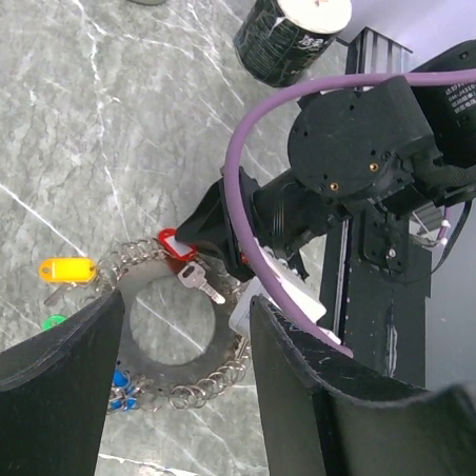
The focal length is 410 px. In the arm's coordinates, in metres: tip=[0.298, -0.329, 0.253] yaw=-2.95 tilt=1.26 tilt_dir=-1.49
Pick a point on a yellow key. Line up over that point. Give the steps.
Yellow key: at (56, 269)
Going straight down, the gripper lands at: (104, 364)
Error right in the image ≈ -0.050 m
Error up in the image ≈ 0.079 m
Image right, in the arm's axes = (cos(yaw), sin(yaw)) = (cos(-2.95), sin(-2.95)) = (-0.982, -0.190)
Image up, in the arm's axes = (-sin(yaw), cos(yaw)) = (0.190, -0.982)
Move = error right * image right + error up * image up = -0.050 * (-0.982, -0.190) + 0.079 * (0.190, -0.982) = (0.064, -0.068) m
Goal = tip + move = (0.298, -0.329) + (0.064, -0.068) = (0.362, -0.397) m
Length of the move = sqrt(0.064^2 + (-0.068)^2) = 0.093 m
Lined up to begin with (within 0.02 m)? 0.093 >= 0.02, so no
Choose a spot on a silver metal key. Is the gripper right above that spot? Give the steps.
Silver metal key: at (192, 276)
Going straight down, the gripper lands at: (104, 364)
Error right in the image ≈ 0.076 m
Error up in the image ≈ 0.086 m
Image right, in the arm's axes = (cos(yaw), sin(yaw)) = (cos(-2.95), sin(-2.95)) = (-0.982, -0.190)
Image up, in the arm's axes = (-sin(yaw), cos(yaw)) = (0.190, -0.982)
Move = error right * image right + error up * image up = 0.076 * (-0.982, -0.190) + 0.086 * (0.190, -0.982) = (-0.058, -0.099) m
Goal = tip + move = (0.298, -0.329) + (-0.058, -0.099) = (0.240, -0.428) m
Length of the move = sqrt((-0.058)^2 + (-0.099)^2) = 0.115 m
Lined up (within 0.02 m)? 0.115 >= 0.02, so no
